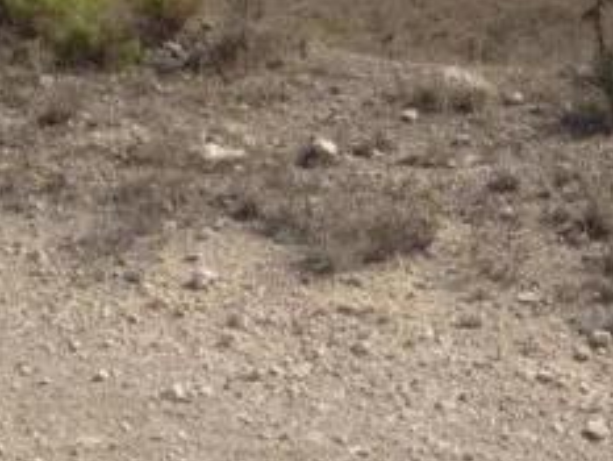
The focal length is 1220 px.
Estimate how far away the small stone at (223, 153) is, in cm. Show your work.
Edge pixels: (199, 153), (247, 153)
Actual size ≈ 31.8 cm
Size in pixels = 247 - 199 = 48 px
Depth = focal length × actual size / size in pixels = 1220 × 31.8 / 48 = 808.2 cm
